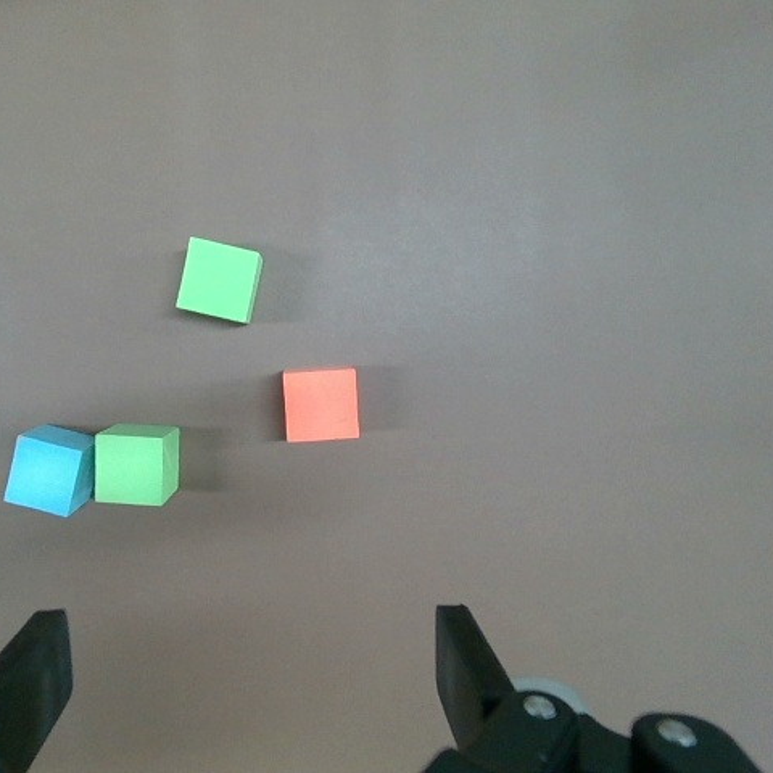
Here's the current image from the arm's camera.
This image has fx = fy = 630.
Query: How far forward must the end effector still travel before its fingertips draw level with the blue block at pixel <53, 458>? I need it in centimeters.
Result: ~37.3 cm
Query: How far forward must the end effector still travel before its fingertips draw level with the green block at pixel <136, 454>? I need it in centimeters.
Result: ~37.0 cm
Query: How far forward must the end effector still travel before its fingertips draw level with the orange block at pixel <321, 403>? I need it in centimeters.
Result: ~36.8 cm
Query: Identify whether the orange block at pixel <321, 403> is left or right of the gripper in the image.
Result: Right
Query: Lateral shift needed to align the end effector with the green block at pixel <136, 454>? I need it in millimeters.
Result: Left: 122 mm
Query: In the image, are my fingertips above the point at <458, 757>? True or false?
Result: True
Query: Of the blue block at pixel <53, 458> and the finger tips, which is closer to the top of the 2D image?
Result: The blue block at pixel <53, 458>
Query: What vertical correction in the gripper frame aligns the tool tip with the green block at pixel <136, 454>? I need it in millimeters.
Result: Down: 40 mm
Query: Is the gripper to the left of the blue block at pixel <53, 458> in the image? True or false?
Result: False
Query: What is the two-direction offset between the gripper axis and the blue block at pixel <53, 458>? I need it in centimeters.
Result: Left: 19.5 cm and down: 4.3 cm
